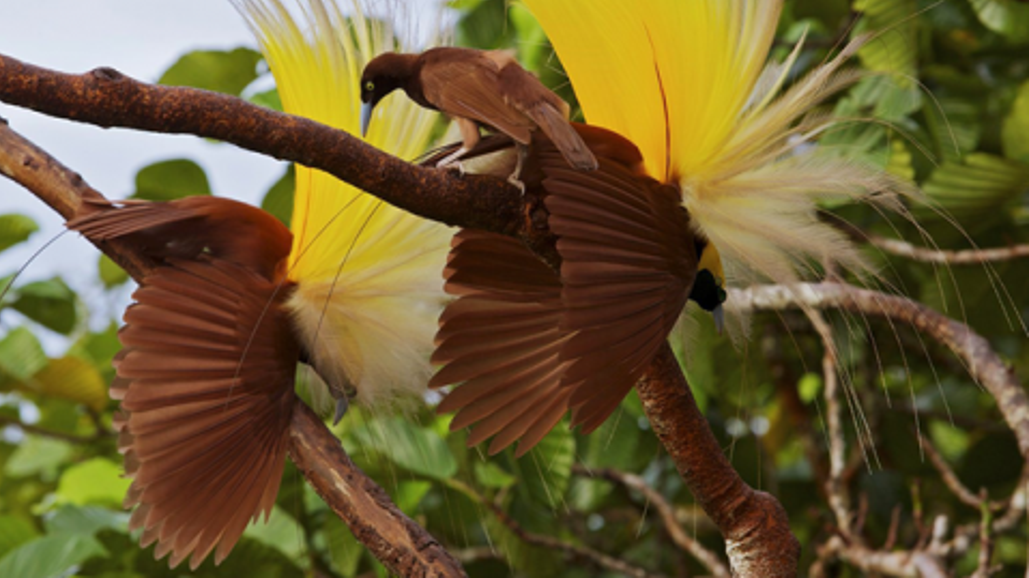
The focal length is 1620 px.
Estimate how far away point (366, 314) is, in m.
1.311
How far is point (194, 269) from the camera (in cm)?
124.8
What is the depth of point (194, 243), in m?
1.275
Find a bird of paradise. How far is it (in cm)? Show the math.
Pixel: (269, 293)
Endpoints: (175, 564), (368, 9)
Span in pixels = sqrt((368 - 175)^2 + (564 - 9)^2) = 588 px
Actual span: about 46.0 cm
Depth = focal length * actual span / span in pixels = 1620 * 46.0 / 588 = 126.7 cm
